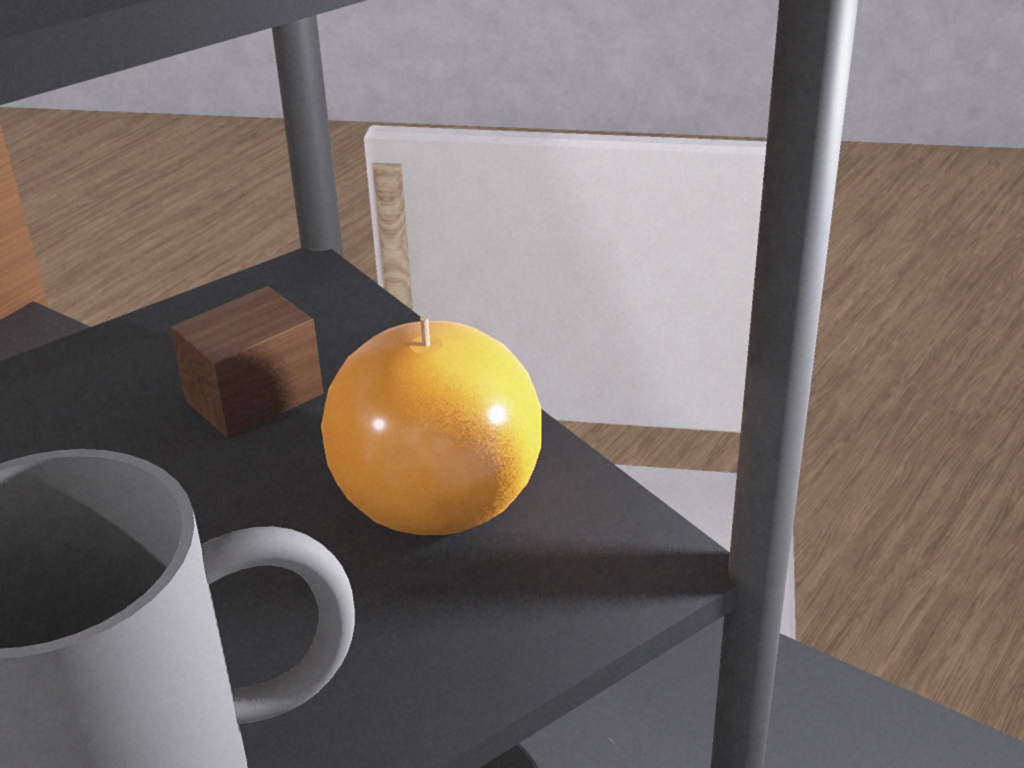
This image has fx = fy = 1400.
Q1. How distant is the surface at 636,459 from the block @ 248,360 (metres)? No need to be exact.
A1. 1.8

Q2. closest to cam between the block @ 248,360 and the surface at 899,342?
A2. block @ 248,360

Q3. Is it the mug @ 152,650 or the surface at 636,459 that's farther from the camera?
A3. surface at 636,459

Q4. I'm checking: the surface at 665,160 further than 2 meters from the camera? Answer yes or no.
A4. no

